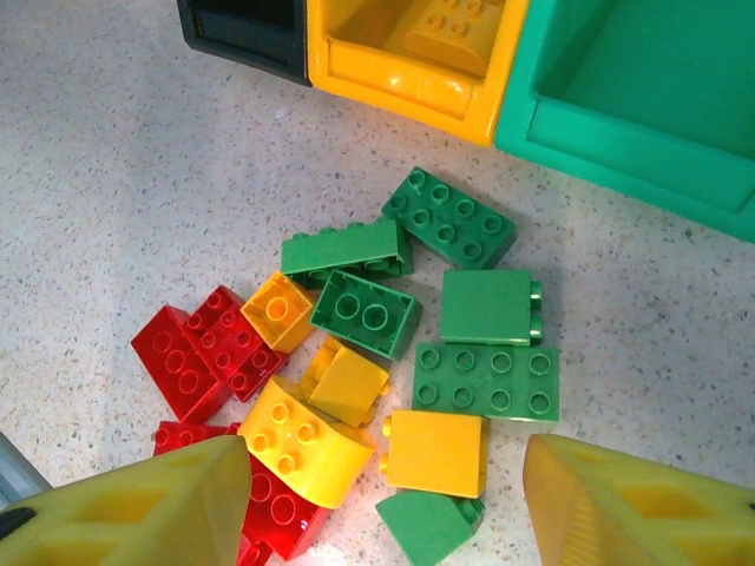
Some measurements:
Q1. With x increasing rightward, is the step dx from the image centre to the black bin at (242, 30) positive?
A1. no

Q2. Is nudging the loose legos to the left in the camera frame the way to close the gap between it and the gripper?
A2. yes

